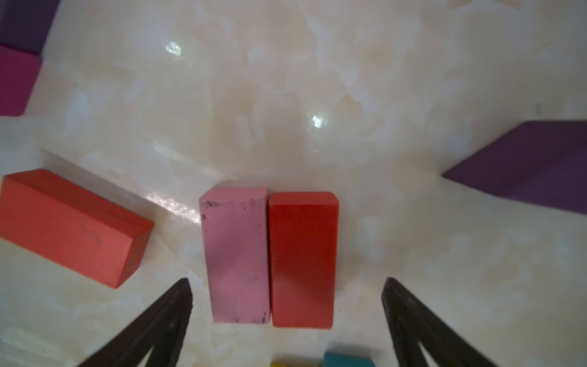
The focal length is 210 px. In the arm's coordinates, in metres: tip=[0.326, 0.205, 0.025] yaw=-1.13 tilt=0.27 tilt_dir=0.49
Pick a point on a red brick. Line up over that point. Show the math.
Red brick: at (304, 257)
Where the gripper would land: (288, 293)
Error right in the image ≈ 0.007 m
Error up in the image ≈ 0.019 m
Image right, in the arm's axes = (cos(yaw), sin(yaw)) = (cos(-1.13), sin(-1.13)) = (0.427, -0.904)
Image up, in the arm's axes = (-sin(yaw), cos(yaw)) = (0.904, 0.427)
Move = error right * image right + error up * image up = 0.007 * (0.427, -0.904) + 0.019 * (0.904, 0.427) = (0.020, 0.002) m
New position = tip + move = (0.326, 0.205) + (0.020, 0.002) = (0.346, 0.207) m
Length of the move = sqrt(0.020^2 + 0.002^2) = 0.02010 m
Lined up already (within 0.02 m)? 0.02010 >= 0.02, so no
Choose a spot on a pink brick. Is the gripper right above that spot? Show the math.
Pink brick: at (234, 253)
Where the gripper would land: (288, 293)
Error right in the image ≈ -0.024 m
Error up in the image ≈ 0.019 m
Image right, in the arm's axes = (cos(yaw), sin(yaw)) = (cos(-1.13), sin(-1.13)) = (0.427, -0.904)
Image up, in the arm's axes = (-sin(yaw), cos(yaw)) = (0.904, 0.427)
Move = error right * image right + error up * image up = -0.024 * (0.427, -0.904) + 0.019 * (0.904, 0.427) = (0.007, 0.030) m
New position = tip + move = (0.326, 0.205) + (0.007, 0.030) = (0.333, 0.235) m
Length of the move = sqrt(0.007^2 + 0.030^2) = 0.031 m
Lined up (within 0.02 m)? 0.031 >= 0.02, so no
